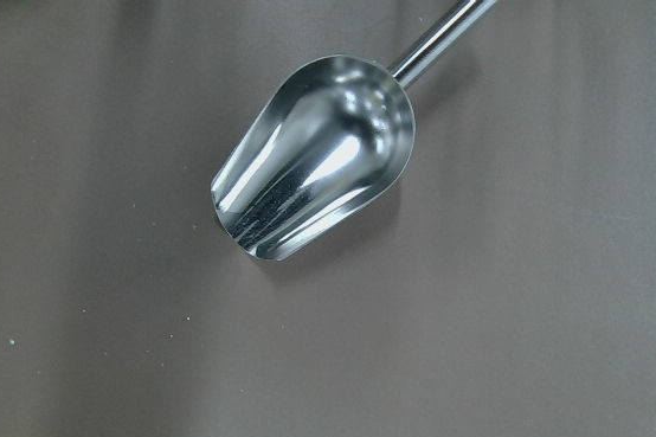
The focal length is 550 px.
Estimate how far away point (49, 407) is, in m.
0.37
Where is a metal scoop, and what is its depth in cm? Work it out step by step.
Pixel: (328, 145)
Edges: (300, 70), (409, 155)
Apparent span = sqrt((409 - 300)^2 + (155 - 70)^2) = 138 px
Actual span: about 8.9 cm
Depth = focal length * actual span / apparent span = 550 * 8.9 / 138 = 35.5 cm
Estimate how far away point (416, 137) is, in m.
0.39
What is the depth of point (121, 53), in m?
0.39
